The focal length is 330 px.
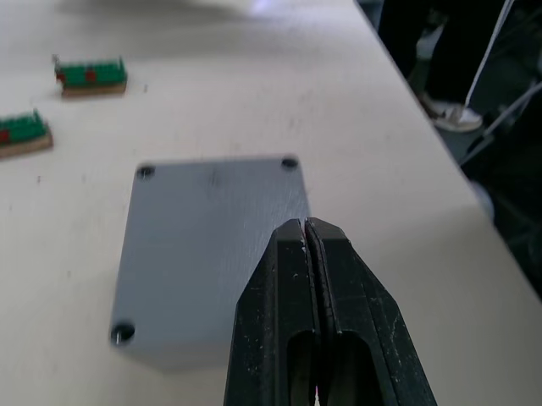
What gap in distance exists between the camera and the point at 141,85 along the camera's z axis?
0.851ft

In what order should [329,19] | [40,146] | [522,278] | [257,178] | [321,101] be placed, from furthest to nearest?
[329,19] > [321,101] > [40,146] > [522,278] > [257,178]

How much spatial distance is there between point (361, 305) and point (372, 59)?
287mm

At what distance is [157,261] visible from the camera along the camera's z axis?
119mm

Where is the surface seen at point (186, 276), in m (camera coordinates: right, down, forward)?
(-0.030, 0.026, 0.116)

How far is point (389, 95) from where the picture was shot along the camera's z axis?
27.0 centimetres

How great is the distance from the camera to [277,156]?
0.224 metres

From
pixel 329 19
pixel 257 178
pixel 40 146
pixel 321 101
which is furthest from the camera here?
pixel 329 19

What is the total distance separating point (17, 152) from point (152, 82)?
0.107m

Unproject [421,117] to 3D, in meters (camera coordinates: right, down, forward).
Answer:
(0.115, -0.065, 0.257)

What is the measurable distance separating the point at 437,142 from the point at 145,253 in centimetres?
21.6

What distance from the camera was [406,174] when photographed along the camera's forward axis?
222mm

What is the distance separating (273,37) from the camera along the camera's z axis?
0.307 m

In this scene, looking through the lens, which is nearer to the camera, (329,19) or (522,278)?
(522,278)

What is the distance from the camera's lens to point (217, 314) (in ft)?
0.360

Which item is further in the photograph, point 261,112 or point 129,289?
point 261,112

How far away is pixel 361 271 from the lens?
6.9 centimetres

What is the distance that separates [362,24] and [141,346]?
34.6 cm

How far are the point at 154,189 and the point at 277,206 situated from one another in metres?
0.051

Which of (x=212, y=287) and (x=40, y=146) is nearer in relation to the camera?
(x=212, y=287)

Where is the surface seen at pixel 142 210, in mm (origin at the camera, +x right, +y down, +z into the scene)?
(-51, 3, 130)

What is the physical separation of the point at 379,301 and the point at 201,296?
0.220ft

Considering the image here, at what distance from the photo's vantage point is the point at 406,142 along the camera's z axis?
240 mm
